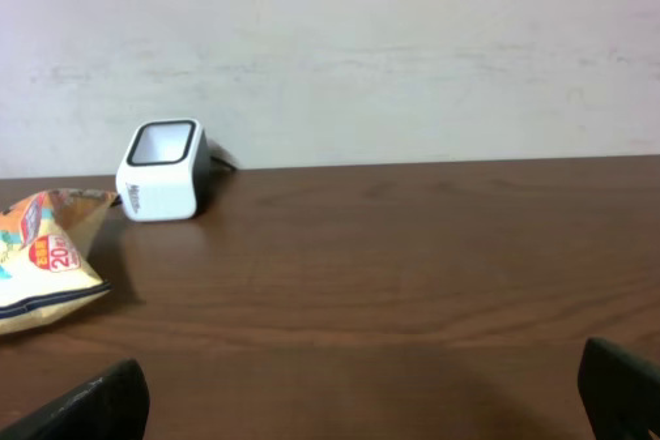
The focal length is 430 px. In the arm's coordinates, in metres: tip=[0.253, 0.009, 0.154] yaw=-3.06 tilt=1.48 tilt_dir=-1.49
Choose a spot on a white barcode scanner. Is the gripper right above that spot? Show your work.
White barcode scanner: pixel (165, 165)
Spot straight below the gripper: below the image
Error right in the image: about -0.215 m
Error up in the image: about 0.386 m
Image right, in the arm's axes = (cos(yaw), sin(yaw)) = (cos(-3.06), sin(-3.06)) = (-0.997, -0.082)
Image up, in the arm's axes = (-sin(yaw), cos(yaw)) = (0.082, -0.997)
Move = error right * image right + error up * image up = -0.215 * (-0.997, -0.082) + 0.386 * (0.082, -0.997) = (0.246, -0.367) m
Target = tip + move = (0.253, 0.009) + (0.246, -0.367) = (0.499, -0.358) m
Length of the move = sqrt(0.246^2 + (-0.367)^2) = 0.442 m
Lined up (within 0.02 m)? 0.442 >= 0.02, so no
